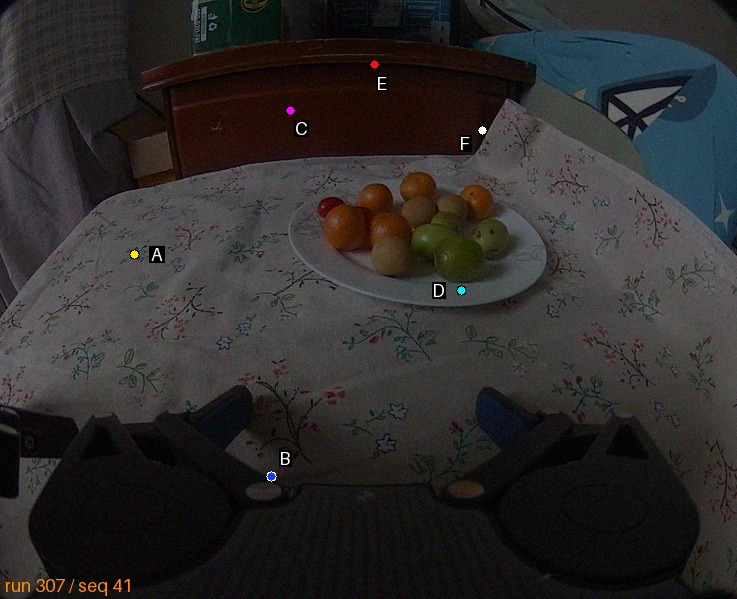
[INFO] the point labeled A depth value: 26.2 centimetres
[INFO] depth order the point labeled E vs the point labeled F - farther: The point labeled F
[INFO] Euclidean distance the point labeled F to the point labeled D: 30.4 centimetres
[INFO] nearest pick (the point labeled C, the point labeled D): The point labeled D
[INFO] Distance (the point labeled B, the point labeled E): 40.7 centimetres
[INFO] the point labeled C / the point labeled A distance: 24.4 centimetres
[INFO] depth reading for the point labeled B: 12.4 centimetres
